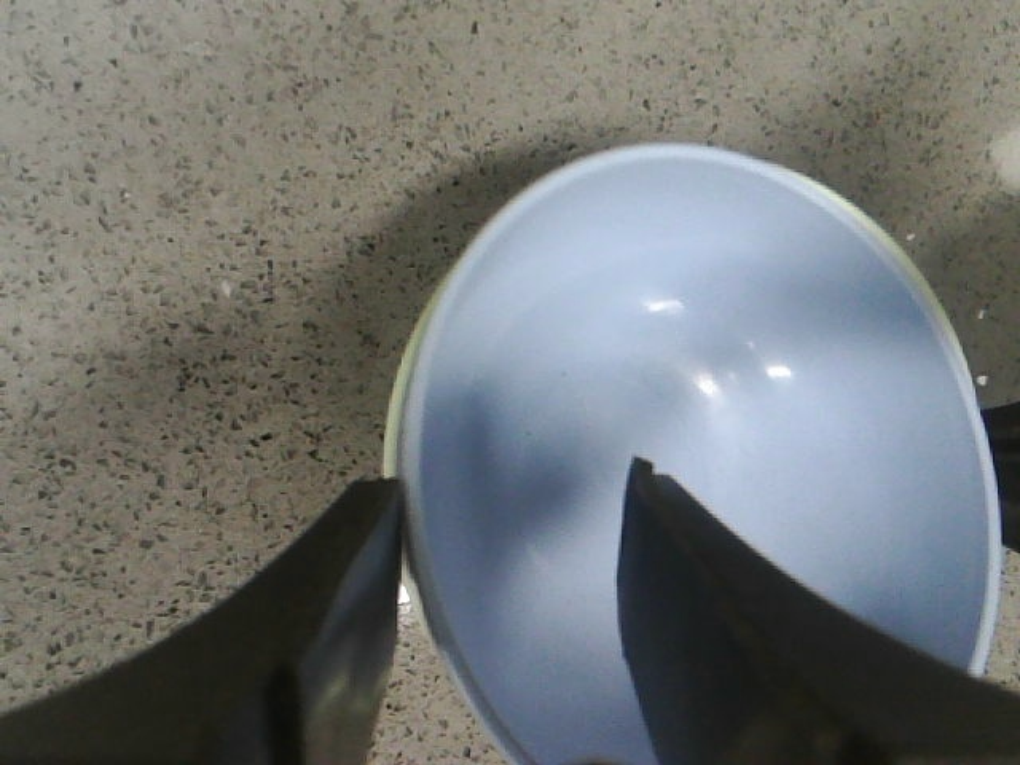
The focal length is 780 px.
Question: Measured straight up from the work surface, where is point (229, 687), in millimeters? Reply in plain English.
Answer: It's 139 millimeters up.

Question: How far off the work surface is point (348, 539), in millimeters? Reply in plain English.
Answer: Its height is 111 millimeters.

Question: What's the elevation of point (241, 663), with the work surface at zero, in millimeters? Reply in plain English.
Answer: It's 135 millimeters up.

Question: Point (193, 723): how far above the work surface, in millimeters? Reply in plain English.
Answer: It's 144 millimeters up.

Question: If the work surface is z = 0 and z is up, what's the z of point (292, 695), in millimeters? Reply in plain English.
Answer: It's 133 millimeters up.

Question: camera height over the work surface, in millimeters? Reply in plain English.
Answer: The camera is at 210 millimeters.

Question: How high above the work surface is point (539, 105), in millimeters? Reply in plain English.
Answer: It's 0 millimeters up.

